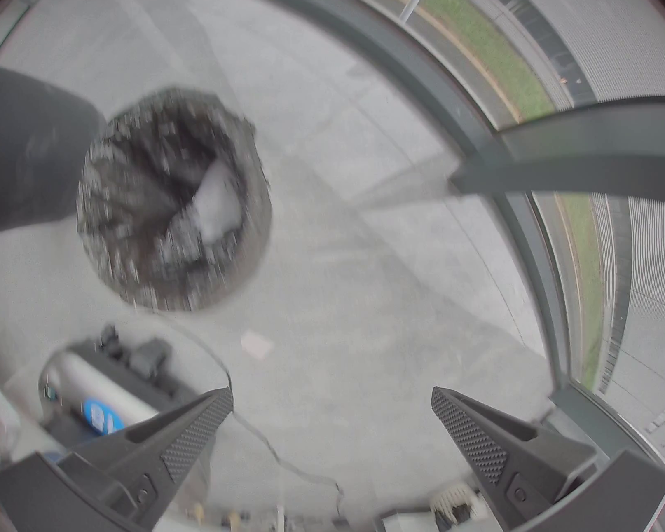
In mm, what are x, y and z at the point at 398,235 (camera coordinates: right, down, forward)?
(147, -68, 465)

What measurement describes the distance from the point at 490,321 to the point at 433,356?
21.3 cm

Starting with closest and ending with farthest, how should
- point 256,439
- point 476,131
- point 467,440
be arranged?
1. point 467,440
2. point 476,131
3. point 256,439

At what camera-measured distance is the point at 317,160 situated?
409mm

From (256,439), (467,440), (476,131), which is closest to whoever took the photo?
(467,440)

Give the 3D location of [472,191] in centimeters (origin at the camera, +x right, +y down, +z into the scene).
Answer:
(30.7, -16.9, 41.0)

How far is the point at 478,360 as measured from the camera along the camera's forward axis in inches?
22.58

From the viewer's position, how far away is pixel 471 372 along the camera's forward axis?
1.903 feet

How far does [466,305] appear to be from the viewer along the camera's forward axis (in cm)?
52.8

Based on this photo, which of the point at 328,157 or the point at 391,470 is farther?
the point at 391,470

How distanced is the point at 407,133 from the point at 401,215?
0.18 metres

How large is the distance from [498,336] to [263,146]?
2.752ft

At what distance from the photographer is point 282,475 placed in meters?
0.59

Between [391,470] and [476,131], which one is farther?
[391,470]

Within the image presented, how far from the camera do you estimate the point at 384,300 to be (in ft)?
1.61

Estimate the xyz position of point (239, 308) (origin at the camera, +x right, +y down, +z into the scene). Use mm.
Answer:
(-209, 94, 446)

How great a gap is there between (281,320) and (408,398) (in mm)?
476

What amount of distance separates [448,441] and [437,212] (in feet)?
3.12

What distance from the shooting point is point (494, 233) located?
48.7 centimetres

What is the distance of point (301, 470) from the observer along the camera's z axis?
1.963 feet

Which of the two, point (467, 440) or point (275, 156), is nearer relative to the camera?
point (467, 440)

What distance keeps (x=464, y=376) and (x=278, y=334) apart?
60.9cm

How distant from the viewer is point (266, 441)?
1.781ft
